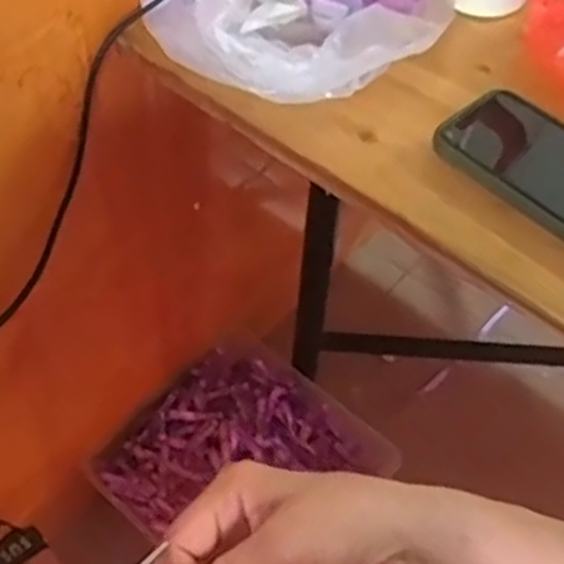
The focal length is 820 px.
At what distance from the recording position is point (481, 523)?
0.388 metres

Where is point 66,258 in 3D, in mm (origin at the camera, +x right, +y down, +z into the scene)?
(-211, -23, 790)

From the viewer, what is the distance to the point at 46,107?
2.040 feet

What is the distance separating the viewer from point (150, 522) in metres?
1.011

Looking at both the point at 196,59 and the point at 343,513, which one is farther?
the point at 196,59

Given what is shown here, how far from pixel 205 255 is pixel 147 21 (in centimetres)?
42.5

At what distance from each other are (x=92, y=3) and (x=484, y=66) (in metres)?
0.291

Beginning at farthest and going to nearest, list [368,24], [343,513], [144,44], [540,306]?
[144,44] > [368,24] > [540,306] > [343,513]

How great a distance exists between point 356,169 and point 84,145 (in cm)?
26.1

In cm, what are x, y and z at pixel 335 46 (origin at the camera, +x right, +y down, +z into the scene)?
(3.4, -15.6, 55.2)

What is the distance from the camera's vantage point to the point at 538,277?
1.652 ft

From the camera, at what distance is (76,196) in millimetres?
746

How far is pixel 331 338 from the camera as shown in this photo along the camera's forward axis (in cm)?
118.2

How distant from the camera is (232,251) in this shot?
42.63 inches

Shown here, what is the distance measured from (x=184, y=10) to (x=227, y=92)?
7.0 cm

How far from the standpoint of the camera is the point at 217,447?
3.440ft

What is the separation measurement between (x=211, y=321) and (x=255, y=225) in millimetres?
158

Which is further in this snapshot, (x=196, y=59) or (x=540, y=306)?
(x=196, y=59)

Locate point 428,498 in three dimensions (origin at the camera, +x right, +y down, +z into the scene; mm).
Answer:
(67, 100, 391)

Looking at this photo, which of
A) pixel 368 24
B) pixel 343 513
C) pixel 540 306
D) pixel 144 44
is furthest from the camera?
pixel 144 44

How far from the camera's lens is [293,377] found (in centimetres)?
115.6

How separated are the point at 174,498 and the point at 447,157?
0.637 metres

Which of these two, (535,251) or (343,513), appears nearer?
(343,513)
